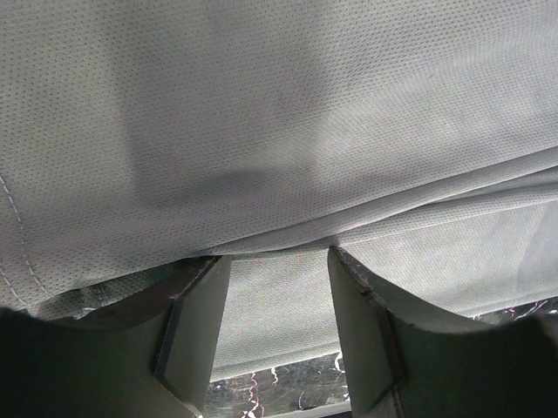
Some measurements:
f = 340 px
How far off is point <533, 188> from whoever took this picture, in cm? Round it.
Approx. 17 cm.
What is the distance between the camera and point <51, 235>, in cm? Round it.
Approx. 12 cm.
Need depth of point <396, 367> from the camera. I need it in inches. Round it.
Approx. 3 in.
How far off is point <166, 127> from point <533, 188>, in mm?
Approx. 172 mm.
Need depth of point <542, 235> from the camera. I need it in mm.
Approx. 193 mm.
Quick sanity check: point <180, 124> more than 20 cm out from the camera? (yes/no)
No.
